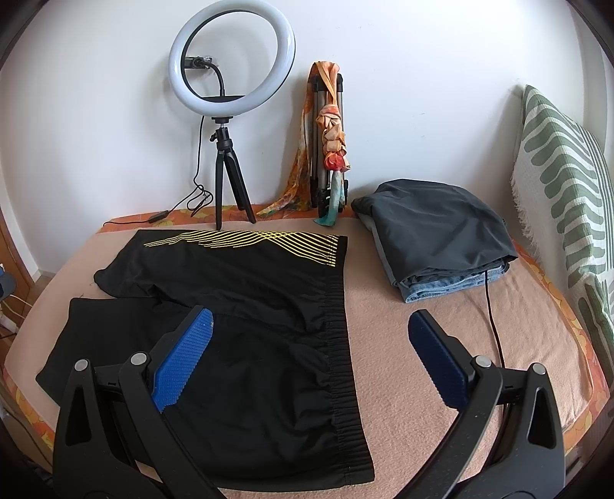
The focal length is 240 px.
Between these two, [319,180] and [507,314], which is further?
[319,180]

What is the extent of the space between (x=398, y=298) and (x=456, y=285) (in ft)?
0.311

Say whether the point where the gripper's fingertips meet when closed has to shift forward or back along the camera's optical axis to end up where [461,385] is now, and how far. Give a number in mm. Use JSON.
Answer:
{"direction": "back", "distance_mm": 75}

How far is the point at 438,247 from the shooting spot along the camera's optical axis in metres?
0.306

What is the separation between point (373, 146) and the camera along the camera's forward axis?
0.513 meters

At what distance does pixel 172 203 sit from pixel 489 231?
714mm

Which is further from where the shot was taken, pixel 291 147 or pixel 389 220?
pixel 291 147

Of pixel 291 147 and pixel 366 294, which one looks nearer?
pixel 366 294

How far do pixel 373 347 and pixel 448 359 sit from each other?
0.216 metres

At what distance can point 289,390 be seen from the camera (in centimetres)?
20.8

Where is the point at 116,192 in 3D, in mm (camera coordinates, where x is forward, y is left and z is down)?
(488, 540, -152)

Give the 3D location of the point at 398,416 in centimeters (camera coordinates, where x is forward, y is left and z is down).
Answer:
(18.7, -9.3, 17.7)

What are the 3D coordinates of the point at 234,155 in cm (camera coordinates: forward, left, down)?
(43.9, 15.2, -18.3)

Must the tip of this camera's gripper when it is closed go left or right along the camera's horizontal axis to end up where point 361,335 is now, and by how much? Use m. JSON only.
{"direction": "right", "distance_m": 0.064}

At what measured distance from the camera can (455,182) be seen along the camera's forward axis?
0.553m

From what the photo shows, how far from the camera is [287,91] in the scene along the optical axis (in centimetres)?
44.3

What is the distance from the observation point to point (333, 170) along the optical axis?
0.449 metres

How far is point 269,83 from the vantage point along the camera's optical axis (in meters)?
0.353

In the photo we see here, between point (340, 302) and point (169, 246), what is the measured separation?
0.348 meters

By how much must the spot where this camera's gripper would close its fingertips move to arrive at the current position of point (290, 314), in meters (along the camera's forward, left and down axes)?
(0.160, 0.025, 0.049)

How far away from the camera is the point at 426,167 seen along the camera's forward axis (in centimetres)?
53.5

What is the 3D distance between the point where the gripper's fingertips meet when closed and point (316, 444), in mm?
152

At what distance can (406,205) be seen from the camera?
40.7cm

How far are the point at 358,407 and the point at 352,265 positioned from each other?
0.230m

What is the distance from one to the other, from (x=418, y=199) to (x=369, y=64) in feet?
1.069
